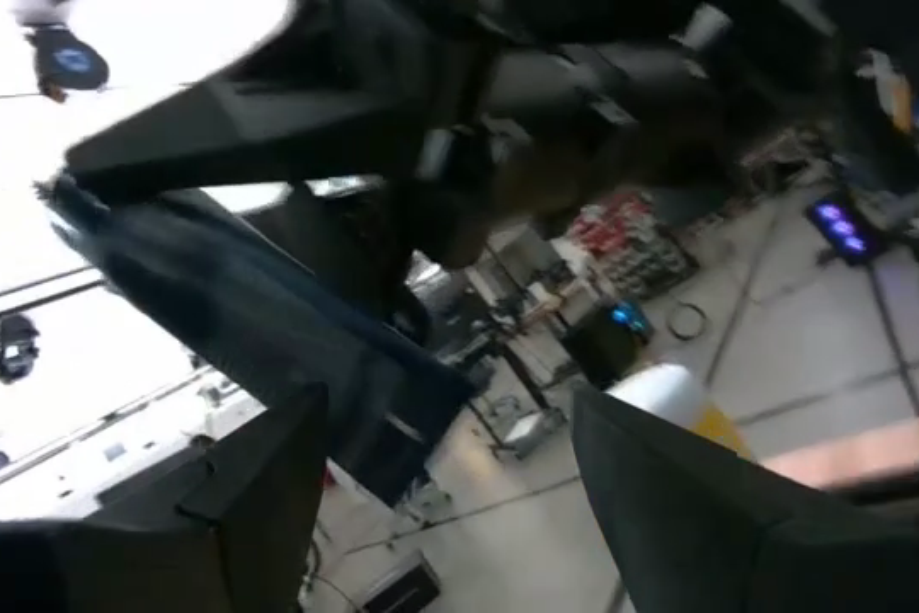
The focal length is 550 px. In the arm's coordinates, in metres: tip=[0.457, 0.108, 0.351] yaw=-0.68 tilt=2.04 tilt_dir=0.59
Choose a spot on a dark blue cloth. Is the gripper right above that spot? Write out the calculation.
Dark blue cloth: pixel (259, 326)
Where the gripper would land: (452, 407)
Gap right in the image ≈ -0.026 m
Gap up in the image ≈ 0.005 m
Image right, in the arm's axes = (cos(yaw), sin(yaw)) = (cos(-0.68), sin(-0.68)) = (0.778, -0.629)
Image up, in the arm's axes = (-sin(yaw), cos(yaw)) = (0.629, 0.778)
Move = gap right × image right + gap up × image up = -0.026 × (0.778, -0.629) + 0.005 × (0.629, 0.778) = (-0.017, 0.020) m
Goal = tip + move = (0.457, 0.108) + (-0.017, 0.020) = (0.440, 0.128) m
Length of the move = √((-0.017)² + 0.020²) = 0.026 m
Lined up (within 0.02 m)? 0.026 ≥ 0.02, so no
